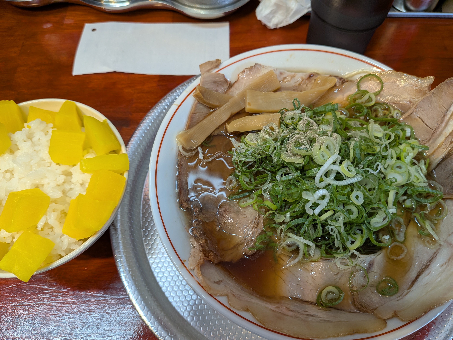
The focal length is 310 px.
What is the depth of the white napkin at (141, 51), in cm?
34.4
